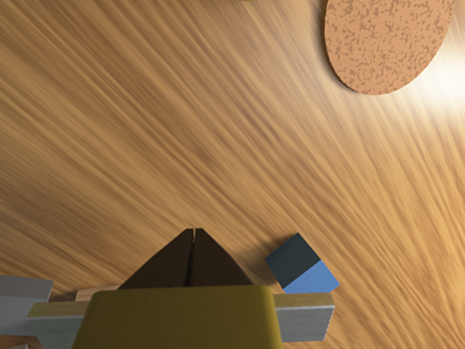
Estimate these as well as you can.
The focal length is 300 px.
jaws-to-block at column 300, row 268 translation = Right 64 mm, down 57 mm and forward 24 mm
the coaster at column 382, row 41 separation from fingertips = 151 mm
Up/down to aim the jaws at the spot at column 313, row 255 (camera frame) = Down
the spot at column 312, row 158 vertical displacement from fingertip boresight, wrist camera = Up 4 mm
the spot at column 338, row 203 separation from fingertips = 123 mm
